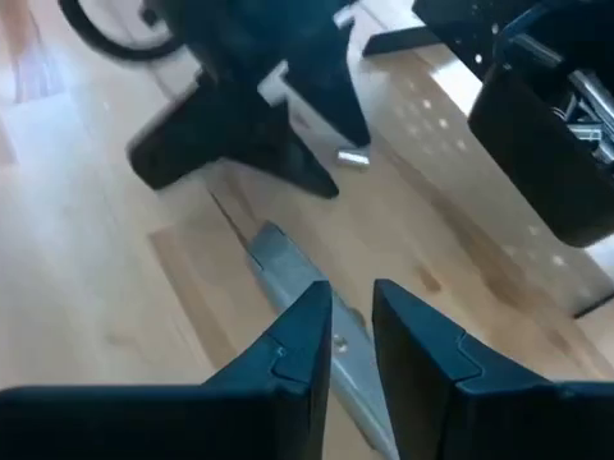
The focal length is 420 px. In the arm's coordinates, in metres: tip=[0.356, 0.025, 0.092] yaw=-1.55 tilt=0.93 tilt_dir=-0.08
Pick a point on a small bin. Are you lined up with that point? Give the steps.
Small bin: pixel (585, 115)
Spot straight below the gripper: (315, 385)
Gap right in the image ≈ 0.122 m
Gap up in the image ≈ 0.115 m
Image right, in the arm's axes = (cos(yaw), sin(yaw)) = (cos(-1.55), sin(-1.55)) = (0.021, -1.000)
Image up, in the arm's axes = (-sin(yaw), cos(yaw)) = (1.000, 0.021)
Move = gap right · image right + gap up · image up = 0.122 · (0.021, -1.000) + 0.115 · (1.000, 0.021) = (0.118, -0.120) m
New position = tip + move = (0.356, 0.025) + (0.118, -0.120) = (0.474, -0.095) m
Length of the move = √(0.118² + (-0.120)²) = 0.168 m
Lined up (within 0.02 m)? 0.168 ≥ 0.02, so no
